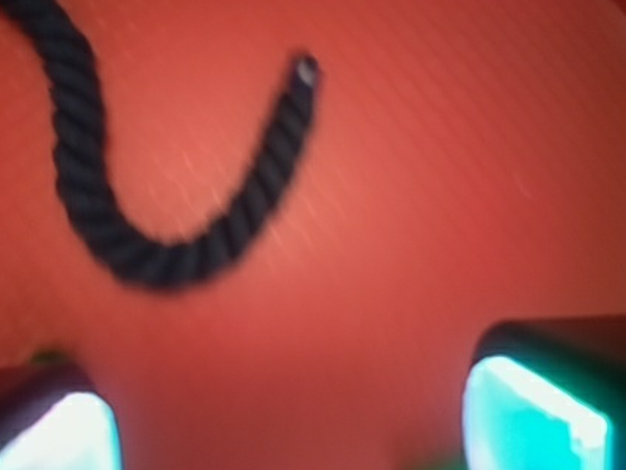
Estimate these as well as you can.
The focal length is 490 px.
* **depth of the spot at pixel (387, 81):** 19.1 cm
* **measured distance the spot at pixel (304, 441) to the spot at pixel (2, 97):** 16.7 cm
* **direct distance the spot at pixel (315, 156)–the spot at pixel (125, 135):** 7.0 cm
